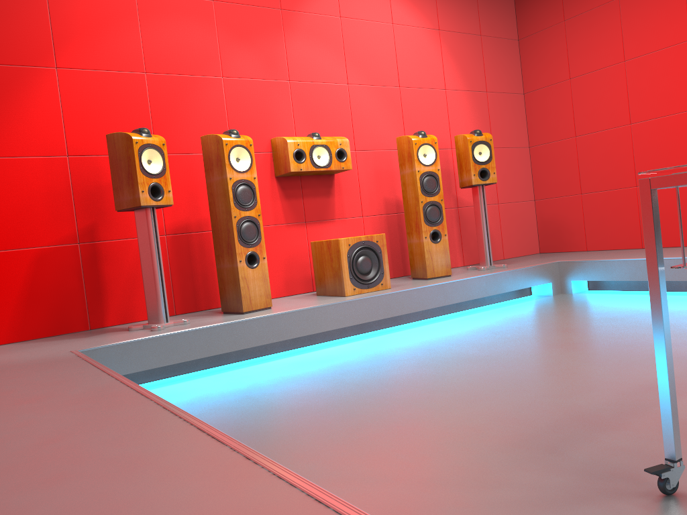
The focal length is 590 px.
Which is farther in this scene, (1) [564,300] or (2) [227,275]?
(1) [564,300]

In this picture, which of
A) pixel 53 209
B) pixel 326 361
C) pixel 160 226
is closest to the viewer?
pixel 326 361

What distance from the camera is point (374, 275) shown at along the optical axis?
12.4 feet

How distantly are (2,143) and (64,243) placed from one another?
2.01 ft

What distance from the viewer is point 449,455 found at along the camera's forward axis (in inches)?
63.7

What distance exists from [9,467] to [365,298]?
2493mm

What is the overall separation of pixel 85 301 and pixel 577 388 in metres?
2.66

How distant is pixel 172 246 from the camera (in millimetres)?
3693

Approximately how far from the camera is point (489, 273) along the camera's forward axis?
4104 millimetres

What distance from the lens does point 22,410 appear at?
64.0 inches

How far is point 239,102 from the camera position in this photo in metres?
3.97

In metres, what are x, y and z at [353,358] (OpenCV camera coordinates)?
(0.05, 0.51, 3.03)

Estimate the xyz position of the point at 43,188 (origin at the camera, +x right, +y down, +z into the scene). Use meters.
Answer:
(-1.67, -0.38, 3.31)

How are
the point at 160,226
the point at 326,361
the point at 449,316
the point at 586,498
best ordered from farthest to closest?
the point at 449,316, the point at 160,226, the point at 326,361, the point at 586,498

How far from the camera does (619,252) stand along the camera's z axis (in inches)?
184

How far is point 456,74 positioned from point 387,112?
0.87 metres

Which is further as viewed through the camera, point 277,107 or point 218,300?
point 277,107

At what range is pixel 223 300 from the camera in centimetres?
347

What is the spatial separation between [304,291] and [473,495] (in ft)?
9.53

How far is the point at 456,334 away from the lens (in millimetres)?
3365

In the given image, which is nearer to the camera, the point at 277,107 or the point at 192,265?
the point at 192,265

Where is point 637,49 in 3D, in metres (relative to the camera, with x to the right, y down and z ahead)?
(2.29, -1.62, 4.63)

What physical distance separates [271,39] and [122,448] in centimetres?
348
